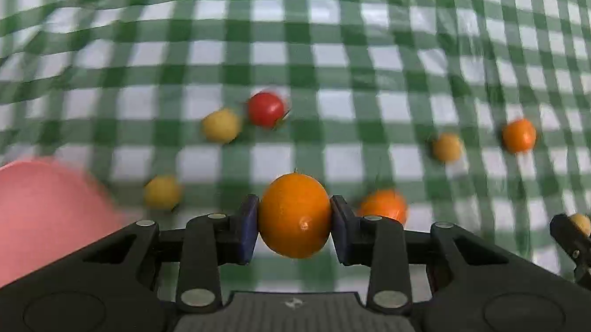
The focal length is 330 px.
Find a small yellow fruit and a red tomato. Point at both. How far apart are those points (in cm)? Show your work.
Small yellow fruit: at (220, 126), depth: about 26.1 cm
Red tomato: at (266, 108), depth: about 26.9 cm
Difference across the image: about 4.0 cm
Depth difference = 26.9 - 26.1 = 0.8 cm
Straight-line distance = sqrt(difference across the image^2 + depth difference^2) = sqrt(4.0^2 + 0.8^2) = 4.1 cm
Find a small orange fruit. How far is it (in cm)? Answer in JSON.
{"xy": [388, 203], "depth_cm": 23.0}
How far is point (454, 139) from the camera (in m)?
0.279
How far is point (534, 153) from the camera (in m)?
0.303
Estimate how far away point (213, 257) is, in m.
0.076
